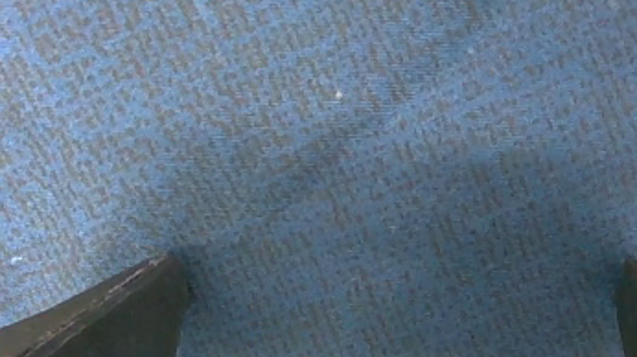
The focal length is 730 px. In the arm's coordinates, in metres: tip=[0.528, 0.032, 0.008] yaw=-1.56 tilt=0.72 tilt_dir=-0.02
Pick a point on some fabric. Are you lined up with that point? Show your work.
Fabric: pixel (402, 267)
Spot straight below the gripper: (395, 269)
Offset right in the picture ≈ 0.001 m
Offset up in the picture ≈ 0.001 m
Picture right, in the arm's axes = (cos(yaw), sin(yaw)) = (cos(-1.56), sin(-1.56)) = (0.011, -1.000)
Picture up, in the arm's axes = (-sin(yaw), cos(yaw)) = (1.000, 0.011)
Move = offset right · picture right + offset up · picture up = 0.001 · (0.011, -1.000) + 0.001 · (1.000, 0.011) = (0.001, -0.001) m
New position = tip + move = (0.528, 0.032) + (0.001, -0.001) = (0.529, 0.031) m
Length of the move = √(0.001² + (-0.001)²) = 0.001 m
Lined up (within 0.02 m)? 0.001 < 0.02, so yes
